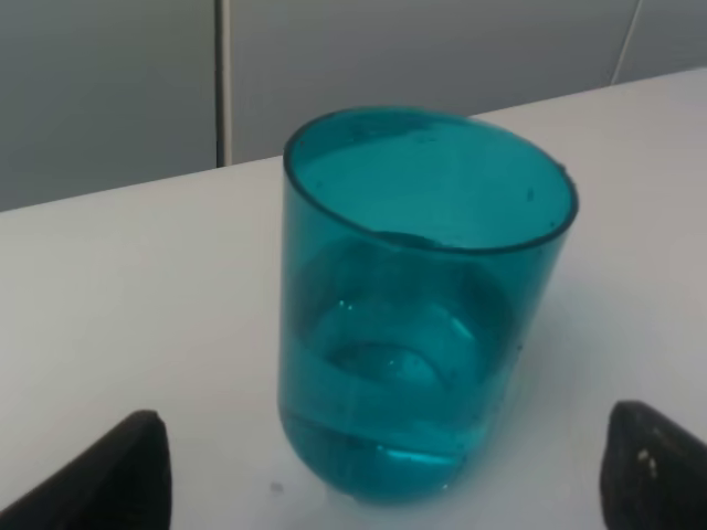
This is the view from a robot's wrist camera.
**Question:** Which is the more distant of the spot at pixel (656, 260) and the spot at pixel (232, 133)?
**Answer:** the spot at pixel (232, 133)

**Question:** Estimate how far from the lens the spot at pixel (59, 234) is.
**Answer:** about 25.8 cm

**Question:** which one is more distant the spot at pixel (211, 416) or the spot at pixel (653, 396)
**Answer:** the spot at pixel (653, 396)

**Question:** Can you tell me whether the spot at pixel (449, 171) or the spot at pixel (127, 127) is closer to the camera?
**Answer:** the spot at pixel (449, 171)

